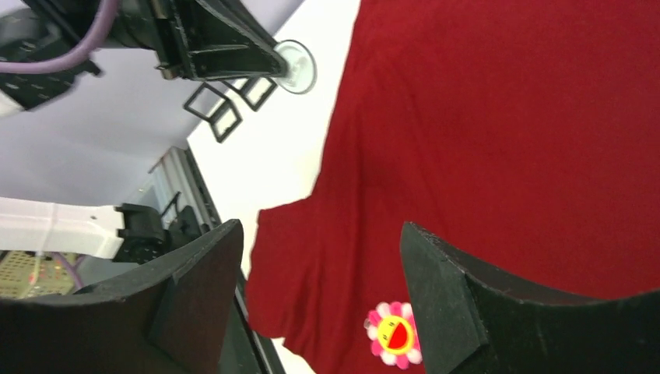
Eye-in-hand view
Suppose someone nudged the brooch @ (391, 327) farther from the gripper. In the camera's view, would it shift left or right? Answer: Right
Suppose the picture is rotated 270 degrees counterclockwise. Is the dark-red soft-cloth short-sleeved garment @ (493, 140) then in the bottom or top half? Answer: Bottom
